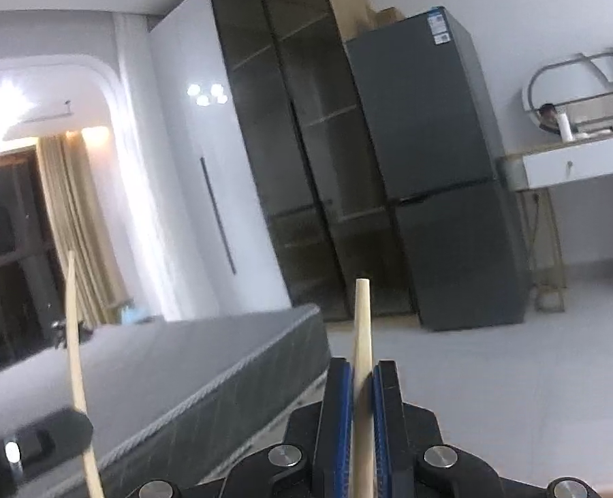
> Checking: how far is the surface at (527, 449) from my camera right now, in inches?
Approx. 35.5 inches
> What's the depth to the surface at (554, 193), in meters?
Approx. 1.844 meters
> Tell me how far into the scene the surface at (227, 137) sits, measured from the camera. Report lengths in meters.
Approx. 2.428 meters
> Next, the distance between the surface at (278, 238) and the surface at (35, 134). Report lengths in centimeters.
Approx. 297.4 centimeters
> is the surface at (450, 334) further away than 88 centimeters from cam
Yes
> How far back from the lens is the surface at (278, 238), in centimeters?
Approx. 238.1 centimeters
